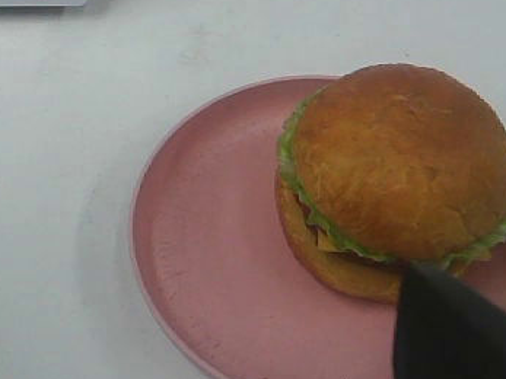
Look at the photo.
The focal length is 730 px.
**How far must I push the gripper forward so the fingertips line up with the round pink plate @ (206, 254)?**
Approximately 10.1 inches.

**I need the distance from the fingertips to the burger.**
I estimate 8.9 inches.

**Should the TCP slide left or right to align with the round pink plate?**
The round pink plate? right.

